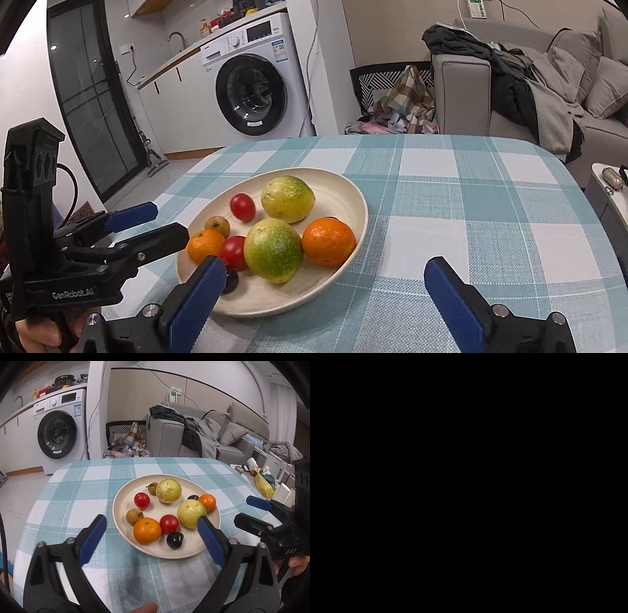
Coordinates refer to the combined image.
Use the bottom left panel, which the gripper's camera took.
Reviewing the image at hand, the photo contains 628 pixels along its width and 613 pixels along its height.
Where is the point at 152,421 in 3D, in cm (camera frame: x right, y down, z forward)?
(1.3, -58.6, 105.0)

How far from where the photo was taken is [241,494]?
0.955 feet

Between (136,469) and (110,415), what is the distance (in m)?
1.34

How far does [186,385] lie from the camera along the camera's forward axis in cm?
117.0

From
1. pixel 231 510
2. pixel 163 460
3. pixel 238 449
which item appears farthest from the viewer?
pixel 238 449

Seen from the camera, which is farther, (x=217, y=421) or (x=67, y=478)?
(x=217, y=421)

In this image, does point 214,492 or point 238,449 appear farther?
point 238,449

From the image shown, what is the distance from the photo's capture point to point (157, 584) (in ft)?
0.37

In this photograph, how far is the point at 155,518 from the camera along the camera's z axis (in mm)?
205

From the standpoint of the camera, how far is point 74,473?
0.30 metres

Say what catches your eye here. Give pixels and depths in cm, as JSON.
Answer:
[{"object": "round cream plate", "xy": [124, 500], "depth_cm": 22.4}]

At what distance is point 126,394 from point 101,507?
149.1 centimetres

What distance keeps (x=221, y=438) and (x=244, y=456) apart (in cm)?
39.7

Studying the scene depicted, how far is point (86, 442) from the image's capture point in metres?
0.96

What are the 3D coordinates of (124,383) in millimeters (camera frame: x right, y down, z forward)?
(-336, -1223, 1058)

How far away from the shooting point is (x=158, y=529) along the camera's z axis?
156mm

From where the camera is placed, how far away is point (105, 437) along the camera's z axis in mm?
1270

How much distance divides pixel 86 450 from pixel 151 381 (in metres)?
1.15
